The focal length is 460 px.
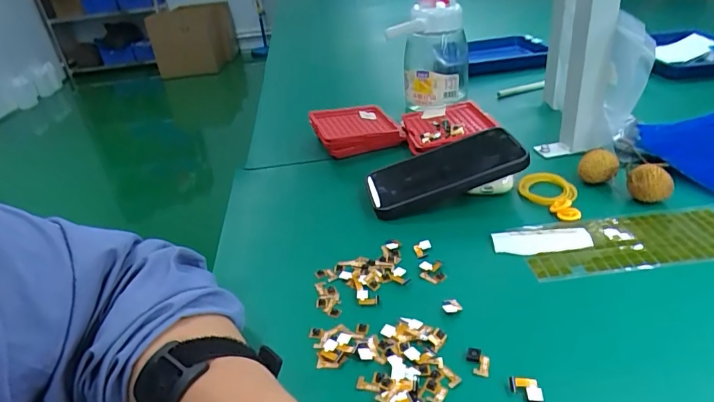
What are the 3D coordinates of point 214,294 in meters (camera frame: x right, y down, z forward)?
(-0.091, 0.060, 0.294)

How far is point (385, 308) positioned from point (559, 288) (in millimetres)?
138

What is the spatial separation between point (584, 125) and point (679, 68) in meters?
0.399

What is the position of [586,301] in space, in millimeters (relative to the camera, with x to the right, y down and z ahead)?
(178, 78, 358)

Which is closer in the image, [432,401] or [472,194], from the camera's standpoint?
[432,401]

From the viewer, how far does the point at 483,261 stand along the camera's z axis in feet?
1.295

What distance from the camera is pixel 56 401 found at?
0.264 metres

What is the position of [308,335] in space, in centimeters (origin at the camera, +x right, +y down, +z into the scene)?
(-3.4, 9.6, 32.7)

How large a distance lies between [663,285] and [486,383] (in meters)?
0.183

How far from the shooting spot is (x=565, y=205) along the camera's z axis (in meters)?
0.435

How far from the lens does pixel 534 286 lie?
1.200ft

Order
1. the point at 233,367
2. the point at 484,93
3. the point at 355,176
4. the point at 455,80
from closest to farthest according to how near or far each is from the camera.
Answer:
the point at 233,367 → the point at 355,176 → the point at 455,80 → the point at 484,93

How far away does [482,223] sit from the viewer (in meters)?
0.438

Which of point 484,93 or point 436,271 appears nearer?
point 436,271

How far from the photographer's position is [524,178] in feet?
1.604

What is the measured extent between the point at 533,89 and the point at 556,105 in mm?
128

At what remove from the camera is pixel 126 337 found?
0.827 feet

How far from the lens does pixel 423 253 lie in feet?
1.323

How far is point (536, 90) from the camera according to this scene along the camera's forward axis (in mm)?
755

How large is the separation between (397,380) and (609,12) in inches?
16.11

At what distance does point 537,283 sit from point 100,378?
309mm

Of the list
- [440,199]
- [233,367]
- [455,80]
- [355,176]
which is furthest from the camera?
[455,80]

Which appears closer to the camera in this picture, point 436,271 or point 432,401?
point 432,401
